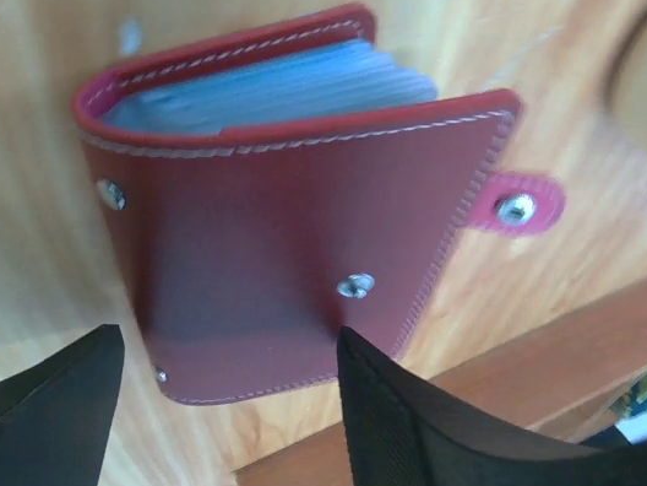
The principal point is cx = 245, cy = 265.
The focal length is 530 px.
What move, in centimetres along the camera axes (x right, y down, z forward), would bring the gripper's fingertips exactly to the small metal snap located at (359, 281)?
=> (3.2, -1.6, -2.7)
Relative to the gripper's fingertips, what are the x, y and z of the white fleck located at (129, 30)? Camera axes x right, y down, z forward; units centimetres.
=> (-1.6, -6.4, -5.1)
